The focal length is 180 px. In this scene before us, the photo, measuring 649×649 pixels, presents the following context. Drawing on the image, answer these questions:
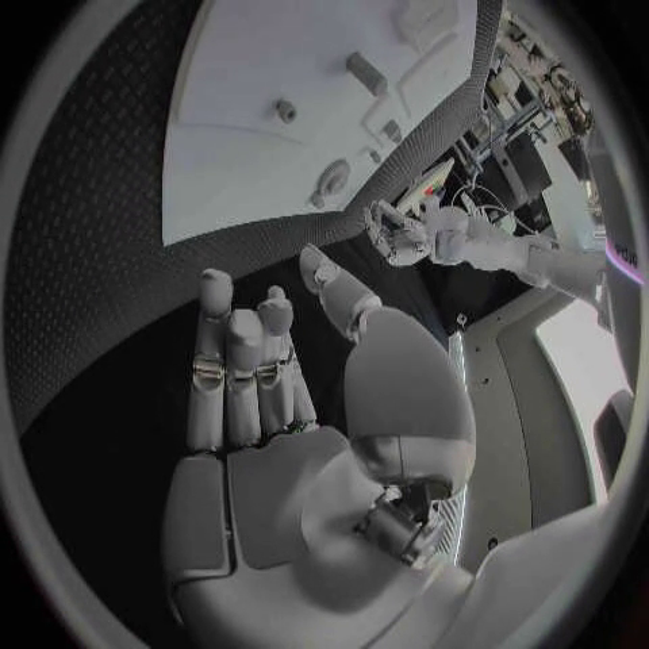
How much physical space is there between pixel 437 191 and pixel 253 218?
1.82 m

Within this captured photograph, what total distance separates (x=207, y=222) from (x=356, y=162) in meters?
0.25

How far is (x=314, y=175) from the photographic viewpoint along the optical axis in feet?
0.76

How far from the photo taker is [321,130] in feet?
0.53

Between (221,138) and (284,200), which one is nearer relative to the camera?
(221,138)

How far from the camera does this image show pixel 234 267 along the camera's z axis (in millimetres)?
297

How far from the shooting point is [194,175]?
0.11 m

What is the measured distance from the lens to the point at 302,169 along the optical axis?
0.20 m

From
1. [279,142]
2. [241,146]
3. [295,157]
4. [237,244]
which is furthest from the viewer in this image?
[237,244]

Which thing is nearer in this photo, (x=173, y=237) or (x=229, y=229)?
(x=173, y=237)

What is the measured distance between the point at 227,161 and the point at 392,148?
12.97 inches

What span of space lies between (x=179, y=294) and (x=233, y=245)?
0.11 meters

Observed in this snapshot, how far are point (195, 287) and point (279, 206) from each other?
171mm

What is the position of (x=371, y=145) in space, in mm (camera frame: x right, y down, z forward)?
(86, -238, 240)

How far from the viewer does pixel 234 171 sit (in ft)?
0.46

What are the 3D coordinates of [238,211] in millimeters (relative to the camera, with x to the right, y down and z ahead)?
(-99, -109, 193)

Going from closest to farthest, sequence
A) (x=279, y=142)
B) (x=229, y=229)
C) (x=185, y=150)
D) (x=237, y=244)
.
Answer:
(x=185, y=150), (x=279, y=142), (x=229, y=229), (x=237, y=244)

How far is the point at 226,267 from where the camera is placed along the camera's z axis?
0.28 metres

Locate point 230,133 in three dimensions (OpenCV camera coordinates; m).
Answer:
(-0.071, -0.122, 0.103)

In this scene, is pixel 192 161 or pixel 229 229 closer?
pixel 192 161

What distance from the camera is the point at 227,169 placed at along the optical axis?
133mm

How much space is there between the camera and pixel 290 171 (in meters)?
0.19

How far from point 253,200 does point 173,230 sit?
0.10 metres
